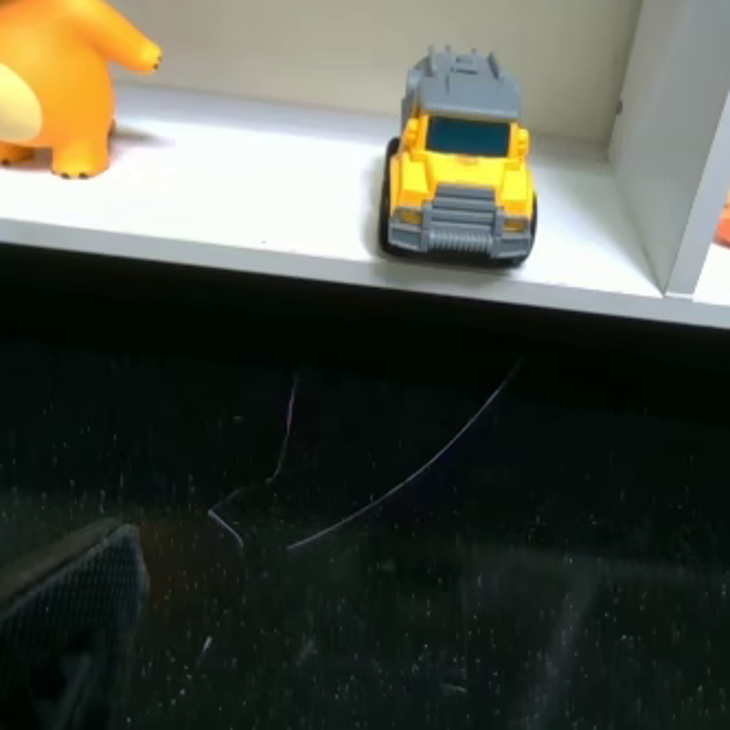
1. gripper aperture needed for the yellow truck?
54 mm
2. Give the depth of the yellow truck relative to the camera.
269 mm
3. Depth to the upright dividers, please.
282 mm
